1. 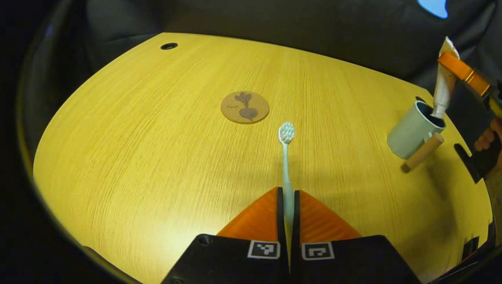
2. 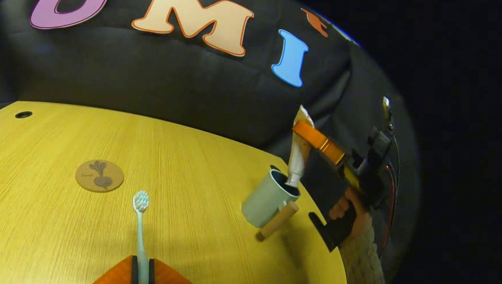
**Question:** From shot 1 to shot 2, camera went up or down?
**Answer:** Up

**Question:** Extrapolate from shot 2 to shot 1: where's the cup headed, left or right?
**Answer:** Right

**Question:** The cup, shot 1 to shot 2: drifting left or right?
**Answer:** Left

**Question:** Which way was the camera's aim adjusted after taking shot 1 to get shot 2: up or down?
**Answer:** Up

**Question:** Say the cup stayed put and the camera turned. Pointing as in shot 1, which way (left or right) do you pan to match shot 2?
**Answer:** Right

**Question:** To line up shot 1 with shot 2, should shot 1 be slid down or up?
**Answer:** Down

